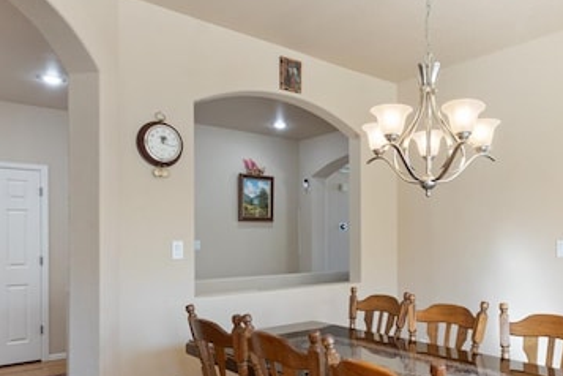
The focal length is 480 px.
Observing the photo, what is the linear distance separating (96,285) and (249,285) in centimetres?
117

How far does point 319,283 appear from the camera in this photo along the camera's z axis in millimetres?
4006

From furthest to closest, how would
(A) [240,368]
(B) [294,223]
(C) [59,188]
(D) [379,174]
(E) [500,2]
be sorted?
(B) [294,223] → (C) [59,188] → (D) [379,174] → (E) [500,2] → (A) [240,368]

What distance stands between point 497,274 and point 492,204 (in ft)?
1.75

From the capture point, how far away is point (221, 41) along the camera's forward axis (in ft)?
11.4

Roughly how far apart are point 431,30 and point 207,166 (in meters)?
3.54

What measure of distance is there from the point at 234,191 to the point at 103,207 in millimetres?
3561

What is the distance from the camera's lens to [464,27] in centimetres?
319

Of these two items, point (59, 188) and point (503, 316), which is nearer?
point (503, 316)

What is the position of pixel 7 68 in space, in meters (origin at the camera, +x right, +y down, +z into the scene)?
(-2.18, -0.93, 4.51)

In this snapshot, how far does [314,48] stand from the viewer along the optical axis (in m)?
3.73

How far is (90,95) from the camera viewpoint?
2873 millimetres

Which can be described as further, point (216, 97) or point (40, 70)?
point (40, 70)

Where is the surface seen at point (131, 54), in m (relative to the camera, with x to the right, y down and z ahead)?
(-0.85, -0.76, 3.14)

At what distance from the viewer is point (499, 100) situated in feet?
11.4

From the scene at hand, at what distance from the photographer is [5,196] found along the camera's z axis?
5.49 m

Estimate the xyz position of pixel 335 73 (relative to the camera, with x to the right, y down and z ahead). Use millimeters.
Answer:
(463, -923, 4045)

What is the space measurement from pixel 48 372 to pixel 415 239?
3.81 metres

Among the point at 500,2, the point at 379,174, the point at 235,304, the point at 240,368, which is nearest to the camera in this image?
the point at 240,368

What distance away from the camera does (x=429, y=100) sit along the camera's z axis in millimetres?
2166

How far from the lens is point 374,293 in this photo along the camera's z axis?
407 cm

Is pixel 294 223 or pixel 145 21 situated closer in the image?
pixel 145 21

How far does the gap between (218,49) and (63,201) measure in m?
3.15
